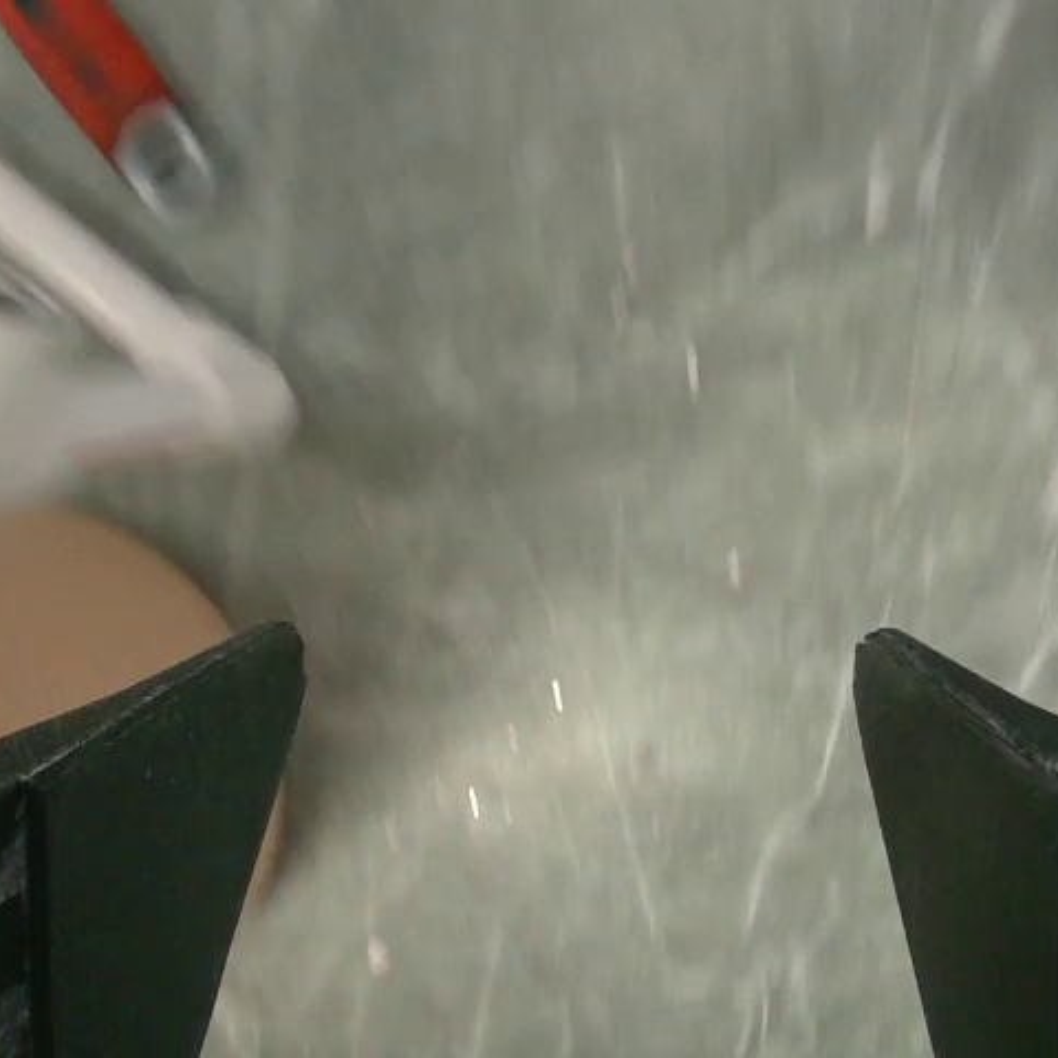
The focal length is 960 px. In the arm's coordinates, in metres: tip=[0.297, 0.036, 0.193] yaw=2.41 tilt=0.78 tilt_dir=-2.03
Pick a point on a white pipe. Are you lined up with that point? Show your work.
White pipe: pixel (166, 336)
Spot straight below the gripper: (738, 514)
Offset right in the image ≈ -0.194 m
Offset up in the image ≈ 0.060 m
Image right, in the arm's axes = (cos(yaw), sin(yaw)) = (cos(2.41), sin(2.41)) = (-0.744, 0.668)
Image up, in the arm's axes = (-sin(yaw), cos(yaw)) = (-0.668, -0.744)
Move = offset right × image right + offset up × image up = -0.194 × (-0.744, 0.668) + 0.060 × (-0.668, -0.744) = (0.104, -0.174) m
New position = tip + move = (0.297, 0.036) + (0.104, -0.174) = (0.401, -0.138) m
Length of the move = √(0.104² + (-0.174)²) = 0.203 m
Lined up (within 0.02 m)? 0.203 ≥ 0.02, so no
